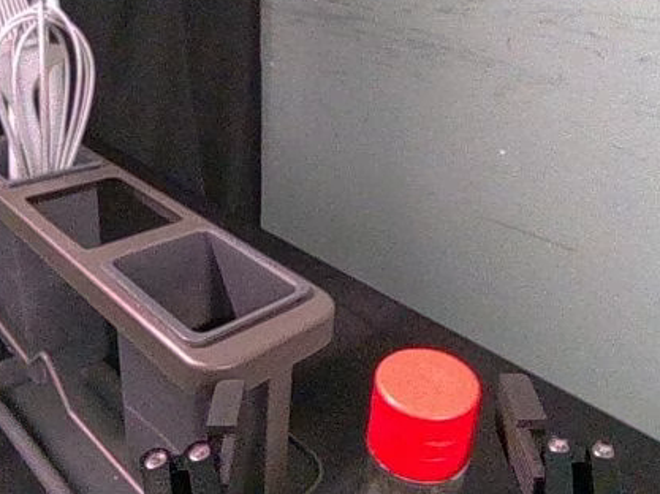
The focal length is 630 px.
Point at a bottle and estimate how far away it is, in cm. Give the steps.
Location: (428, 395)
Endpoints: (367, 433), (470, 448)
Apparent size = √((470 - 367)² + (448 - 433)²) = 104 px
True size ≈ 2.8 cm
Distance = focal length × true size / apparent size = 630 × 2.8 / 104 = 17.0 cm
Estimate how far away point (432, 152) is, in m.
0.82
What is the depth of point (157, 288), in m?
0.25
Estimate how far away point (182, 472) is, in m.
0.13
